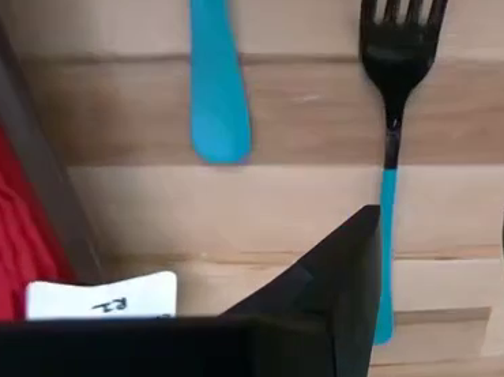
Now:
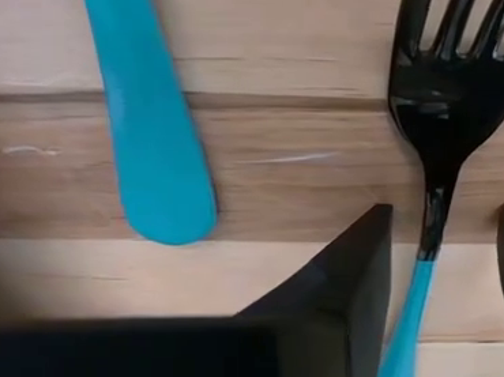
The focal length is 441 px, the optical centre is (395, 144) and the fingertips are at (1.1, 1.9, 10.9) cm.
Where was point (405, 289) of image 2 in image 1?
[378, 195]
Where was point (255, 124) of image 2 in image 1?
[279, 75]
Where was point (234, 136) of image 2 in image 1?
[267, 84]
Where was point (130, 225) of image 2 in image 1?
[195, 152]
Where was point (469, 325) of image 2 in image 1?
[431, 242]
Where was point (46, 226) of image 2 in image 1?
[143, 156]
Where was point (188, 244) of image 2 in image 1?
[232, 166]
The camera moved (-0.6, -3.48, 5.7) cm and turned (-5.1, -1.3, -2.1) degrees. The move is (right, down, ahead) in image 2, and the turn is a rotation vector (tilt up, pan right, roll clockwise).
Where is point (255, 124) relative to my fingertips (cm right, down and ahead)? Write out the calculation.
In image 1: (279, 75)
Lens distortion: small
Without the rotation = (279, 75) rotated by (5.1, 1.3, 2.1) degrees = (291, 31)
Shift in y = 31 - 124 = -93 px
Pixels from centre = 31 - 144 = -113 px
Depth = (focal length * move down - pixels from centre * move ahead) / shift = (441 * (-3.48) - (-113) * 5.7) / (-93) = (-1534.68 - (-644.1)) / (-93) = -890.58 / (-93) = 9.6 cm
Right of the camera = (x - centre x) * depth / focal length = (255 - 395) * 9.6 / 441 = -3.0 cm
Down from the camera = (y - centre y) * depth / focal length = (124 - 144) * 9.6 / 441 = -0.4 cm
From the fingertips = (right, down, depth) - fingertips = (-3.0, -0.4, 9.6) - (1.1, 1.9, 10.9) = (-4.1, -2.3, -1.3) cm
Is that point where the fingertips would close? no
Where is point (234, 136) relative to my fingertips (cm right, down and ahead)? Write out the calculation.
In image 1: (267, 84)
Lens distortion: small
Without the rotation = (267, 84) rotated by (5.1, 1.3, 2.1) degrees = (279, 39)
Shift in y = 39 - 136 = -97 px
Pixels from centre = 39 - 144 = -105 px
Depth = (focal length * move down - pixels from centre * move ahead) / shift = (441 * (-3.48) - (-105) * 5.7) / (-97) = (-1534.68 - (-598.5)) / (-97) = -936.18 / (-97) = 9.7 cm
Right of the camera = (x - centre x) * depth / focal length = (234 - 395) * 9.7 / 441 = -3.5 cm
Down from the camera = (y - centre y) * depth / focal length = (136 - 144) * 9.7 / 441 = -0.2 cm
From the fingertips = (right, down, depth) - fingertips = (-3.5, -0.2, 9.7) - (1.1, 1.9, 10.9) = (-4.6, -2.1, -1.2) cm
Is that point where the fingertips would close? no
